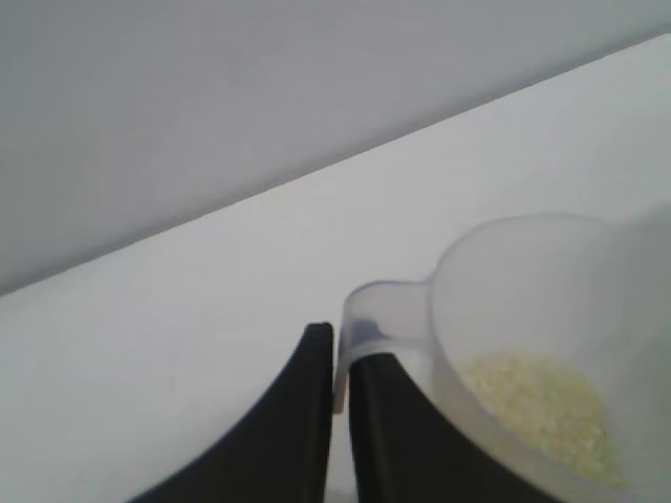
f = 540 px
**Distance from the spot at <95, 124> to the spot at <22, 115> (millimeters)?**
~33mm

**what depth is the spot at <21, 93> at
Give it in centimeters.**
~26.1cm

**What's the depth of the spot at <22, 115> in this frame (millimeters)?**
~266mm

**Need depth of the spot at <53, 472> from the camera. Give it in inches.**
~8.0in

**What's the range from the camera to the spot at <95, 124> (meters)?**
~0.284m

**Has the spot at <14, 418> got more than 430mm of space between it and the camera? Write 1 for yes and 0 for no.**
0

